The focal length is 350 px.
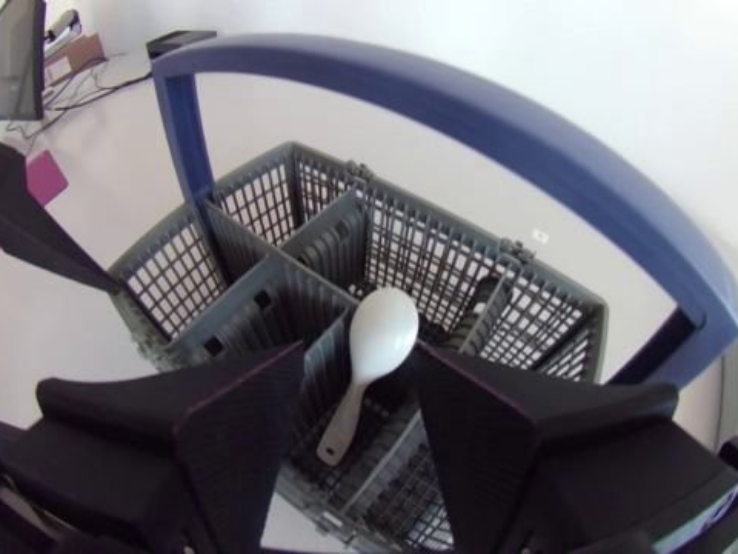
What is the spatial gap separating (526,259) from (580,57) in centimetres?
45.0

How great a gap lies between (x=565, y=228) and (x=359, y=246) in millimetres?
250

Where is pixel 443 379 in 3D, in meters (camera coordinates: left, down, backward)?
(-0.022, 0.030, -0.097)

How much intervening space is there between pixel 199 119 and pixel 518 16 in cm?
51.6

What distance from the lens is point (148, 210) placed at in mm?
342

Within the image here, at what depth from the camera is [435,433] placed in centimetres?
10.6

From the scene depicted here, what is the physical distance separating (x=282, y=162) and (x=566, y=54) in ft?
1.58

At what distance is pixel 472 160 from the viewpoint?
1.380 ft

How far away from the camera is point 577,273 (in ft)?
1.03

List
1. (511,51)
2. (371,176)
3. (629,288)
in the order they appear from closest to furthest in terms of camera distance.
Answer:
(371,176)
(629,288)
(511,51)

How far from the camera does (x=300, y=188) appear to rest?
23.3 centimetres

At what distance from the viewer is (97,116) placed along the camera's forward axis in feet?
1.70

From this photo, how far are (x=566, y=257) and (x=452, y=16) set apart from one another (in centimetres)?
43.8

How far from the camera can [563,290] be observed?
18.2cm

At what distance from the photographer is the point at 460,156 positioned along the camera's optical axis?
1.395 ft

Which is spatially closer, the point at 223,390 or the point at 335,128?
the point at 223,390

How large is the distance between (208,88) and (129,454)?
70.0cm

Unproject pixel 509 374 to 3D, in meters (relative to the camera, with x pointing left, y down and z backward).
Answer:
(-0.033, 0.024, -0.077)

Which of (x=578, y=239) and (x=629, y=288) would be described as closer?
(x=629, y=288)

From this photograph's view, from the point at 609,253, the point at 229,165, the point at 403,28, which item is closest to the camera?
the point at 609,253

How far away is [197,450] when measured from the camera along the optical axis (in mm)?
52

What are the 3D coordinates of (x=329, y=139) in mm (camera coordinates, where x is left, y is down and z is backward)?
(51, -181, -434)
